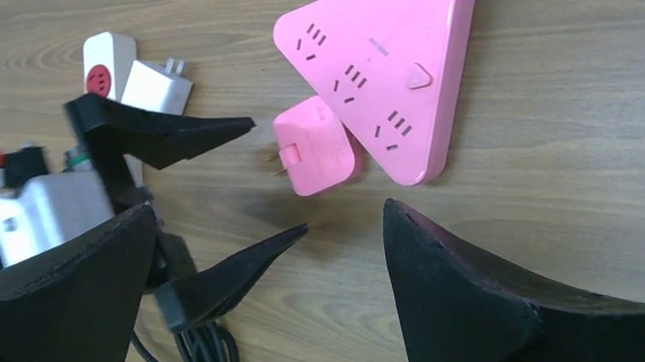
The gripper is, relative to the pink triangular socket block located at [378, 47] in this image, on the left.
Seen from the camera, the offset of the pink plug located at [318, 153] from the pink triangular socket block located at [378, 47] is 33 millimetres to the left, 64 millimetres down and 46 millimetres forward.
